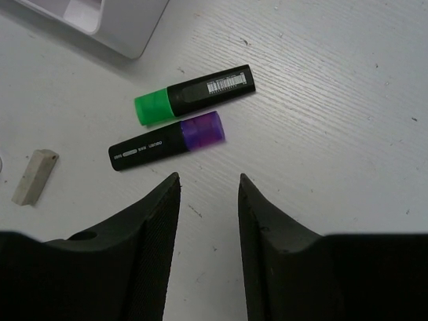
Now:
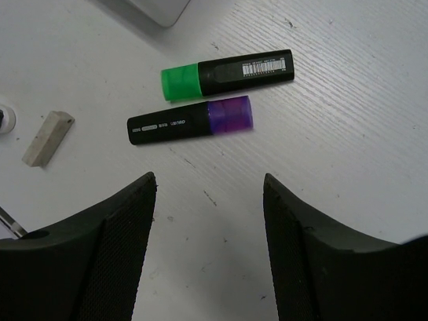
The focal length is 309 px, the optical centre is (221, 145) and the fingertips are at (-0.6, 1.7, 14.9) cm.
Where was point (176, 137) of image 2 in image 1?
[155, 158]
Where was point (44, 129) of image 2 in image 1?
[30, 168]
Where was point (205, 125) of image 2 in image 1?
[181, 143]
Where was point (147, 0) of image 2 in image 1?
[112, 37]
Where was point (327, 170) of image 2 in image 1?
[298, 169]
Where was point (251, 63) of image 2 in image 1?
[215, 81]
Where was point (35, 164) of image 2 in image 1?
[25, 203]
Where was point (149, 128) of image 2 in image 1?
[130, 153]
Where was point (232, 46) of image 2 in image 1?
[196, 68]
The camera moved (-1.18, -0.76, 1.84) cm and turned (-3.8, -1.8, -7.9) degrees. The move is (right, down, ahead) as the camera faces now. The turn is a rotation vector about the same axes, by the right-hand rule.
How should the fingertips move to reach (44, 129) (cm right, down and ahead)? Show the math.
In image 1: (30, 168)
Lens distortion: small
With the camera's turn undone = (30, 168) rotated by (3.8, 1.8, 7.9) degrees = (43, 122)
Disparity in y = 122 − 129 = -7 px, too small to triangulate
Depth ≈ 26.7 cm
Right of the camera ≈ -15.5 cm
Down from the camera ≈ -1.4 cm
From the fingertips = (right, down, depth) − fingertips = (-15.5, -1.4, 26.7) − (-0.6, 1.7, 14.9) = (-14.9, -3.1, 11.8) cm
Between the fingers? no
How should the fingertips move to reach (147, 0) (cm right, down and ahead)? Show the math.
In image 1: (112, 37)
Lens distortion: small
With the camera's turn undone = (112, 37) rotated by (3.8, 1.8, 7.9) degrees = (137, 1)
Disparity in x = 137 − 147 = -10 px
Pixels from centre = 137 − 221 = -84 px
Depth = (focal length × move right − pixels from centre × move ahead) ÷ disparity = (309 × (-1.18) − (-84) × 1.84) ÷ (-10) = (-364.62 − (-154.56)) ÷ (-10) = -210.06 ÷ (-10) = 21.0 cm
Right of the camera ≈ -5.1 cm
Down from the camera ≈ -10.0 cm
From the fingertips = (right, down, depth) − fingertips = (-5.1, -10.0, 21.0) − (-0.6, 1.7, 14.9) = (-4.5, -11.7, 6.1) cm
Between the fingers? no
